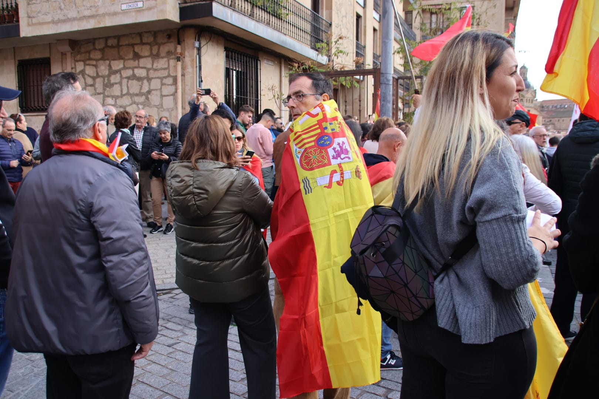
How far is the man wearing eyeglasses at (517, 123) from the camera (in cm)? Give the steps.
Opposite edges: (518, 109), (518, 134)
True size ≈ 28.7 cm
Apparent size = 134 - 109 = 25 px
Focal length ≈ 460 px
Depth = focal length × true size / apparent size = 460 × 28.7 / 25 = 528.1 cm
